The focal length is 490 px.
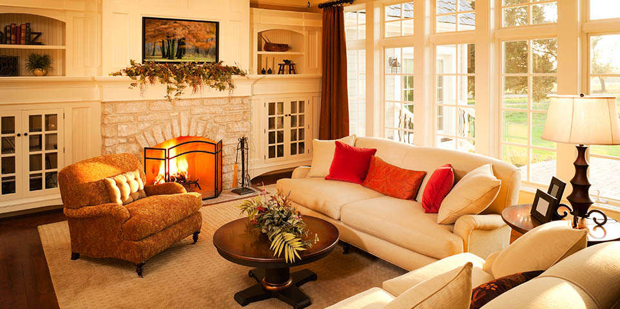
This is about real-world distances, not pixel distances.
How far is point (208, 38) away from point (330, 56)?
1868 millimetres

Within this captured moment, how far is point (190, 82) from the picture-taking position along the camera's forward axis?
5.91 meters

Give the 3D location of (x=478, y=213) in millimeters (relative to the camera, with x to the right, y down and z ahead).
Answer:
(1188, 416, 3428)

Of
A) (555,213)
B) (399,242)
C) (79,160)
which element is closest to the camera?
(555,213)

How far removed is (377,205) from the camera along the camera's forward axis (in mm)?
3965

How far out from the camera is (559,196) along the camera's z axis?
3.04 meters

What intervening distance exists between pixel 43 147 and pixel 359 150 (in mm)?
3487

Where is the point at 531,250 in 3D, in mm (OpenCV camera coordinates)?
(991, 431, 2176)

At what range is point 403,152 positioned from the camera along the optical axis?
4562 millimetres

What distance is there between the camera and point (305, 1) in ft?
25.1

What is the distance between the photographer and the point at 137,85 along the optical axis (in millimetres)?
5660

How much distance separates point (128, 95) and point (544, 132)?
444 cm

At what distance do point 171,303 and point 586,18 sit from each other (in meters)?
4.19

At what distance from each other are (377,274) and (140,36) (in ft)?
12.8

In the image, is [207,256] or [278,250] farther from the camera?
[207,256]

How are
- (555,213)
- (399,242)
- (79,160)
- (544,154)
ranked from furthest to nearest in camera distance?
(79,160)
(544,154)
(399,242)
(555,213)

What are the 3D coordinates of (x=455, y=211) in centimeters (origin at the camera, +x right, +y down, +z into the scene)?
(101, 40, 339)

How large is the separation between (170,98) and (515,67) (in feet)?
12.8

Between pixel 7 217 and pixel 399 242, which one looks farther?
pixel 7 217

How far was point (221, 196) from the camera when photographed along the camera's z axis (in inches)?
246

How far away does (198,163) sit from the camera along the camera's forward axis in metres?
6.53

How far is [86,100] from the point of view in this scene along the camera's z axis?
5.57 metres

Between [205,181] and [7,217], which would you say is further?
[205,181]
